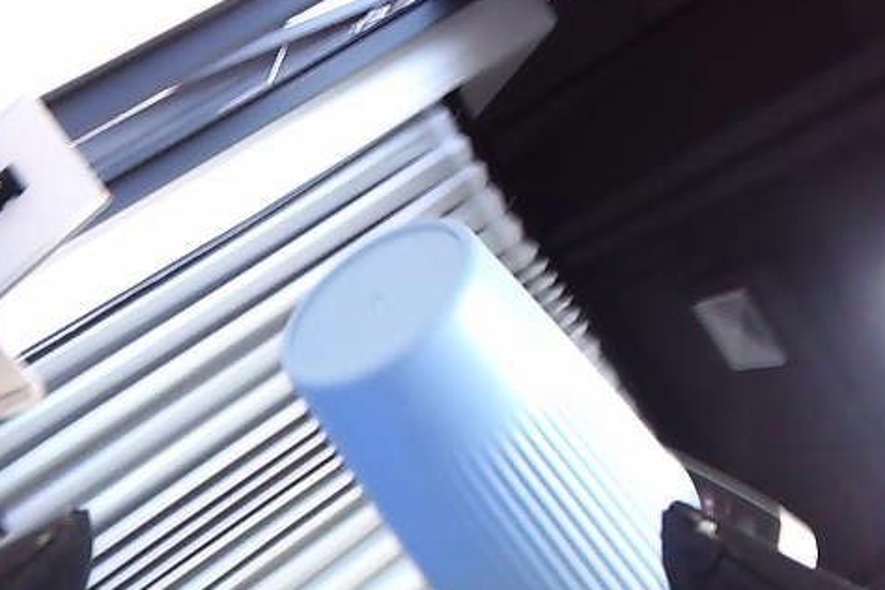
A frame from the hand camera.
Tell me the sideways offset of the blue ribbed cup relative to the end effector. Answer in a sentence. The horizontal offset in the image from the tool tip to the blue ribbed cup is 4.0 centimeters to the right.
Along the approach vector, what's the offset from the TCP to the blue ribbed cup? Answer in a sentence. In the pointing direction, the distance still to close between the jaws and the blue ribbed cup is 9.5 centimeters.
